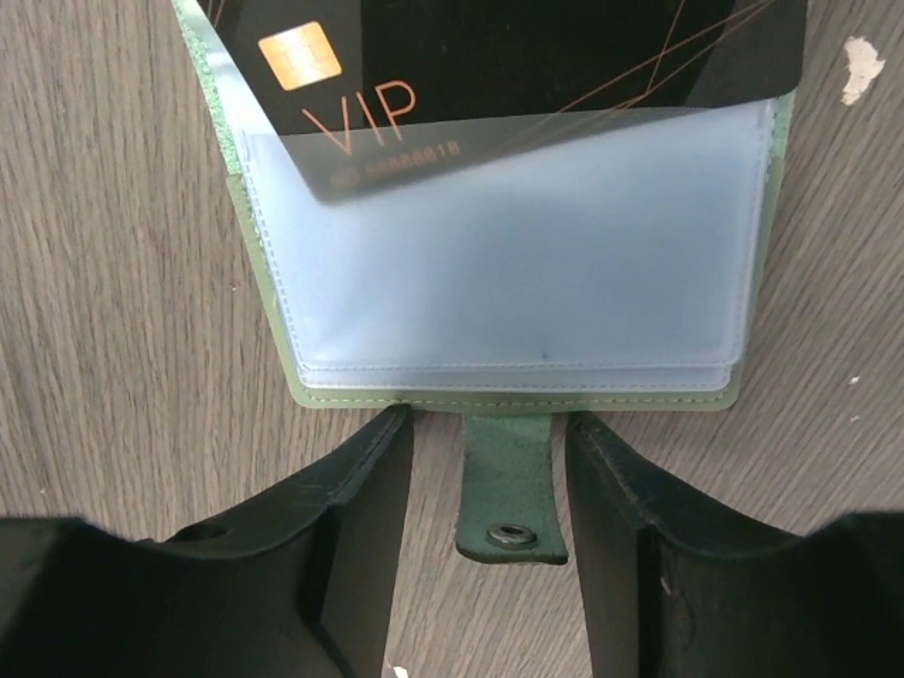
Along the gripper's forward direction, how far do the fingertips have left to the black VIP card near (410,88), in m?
0.014
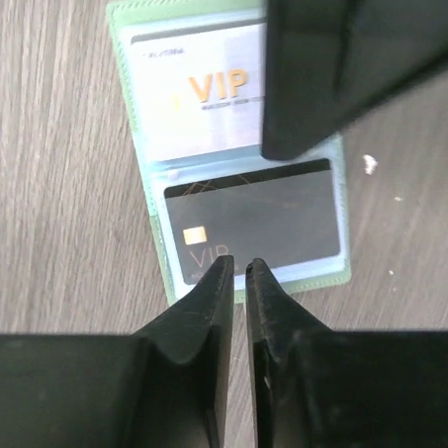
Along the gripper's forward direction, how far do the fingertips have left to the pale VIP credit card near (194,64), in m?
0.093
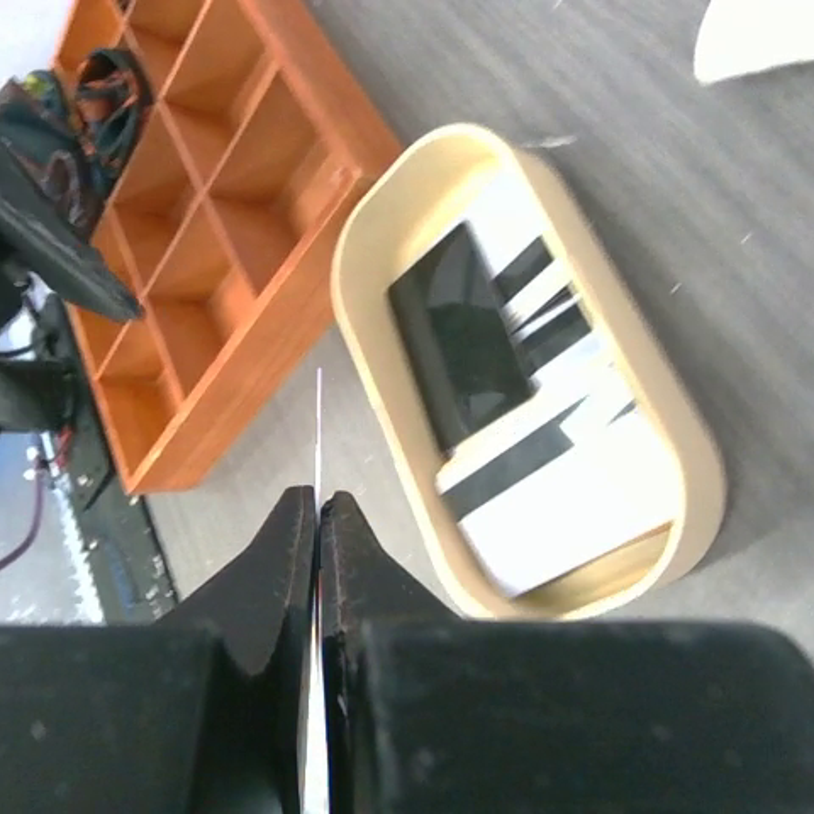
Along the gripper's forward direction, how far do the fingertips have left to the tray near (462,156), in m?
0.193
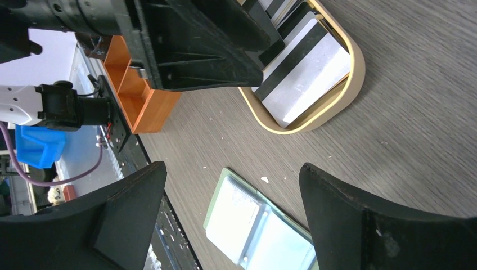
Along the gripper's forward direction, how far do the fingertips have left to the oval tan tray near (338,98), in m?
0.059
